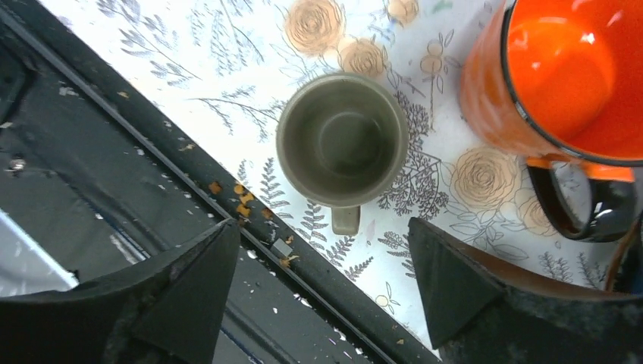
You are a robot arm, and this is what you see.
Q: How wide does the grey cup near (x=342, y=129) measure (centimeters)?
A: about 6.5 centimeters
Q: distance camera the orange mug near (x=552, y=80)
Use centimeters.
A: about 18.7 centimeters
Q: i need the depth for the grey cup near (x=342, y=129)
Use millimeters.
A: about 207 millimeters
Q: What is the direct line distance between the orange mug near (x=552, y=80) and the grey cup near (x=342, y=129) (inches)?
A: about 4.9 inches
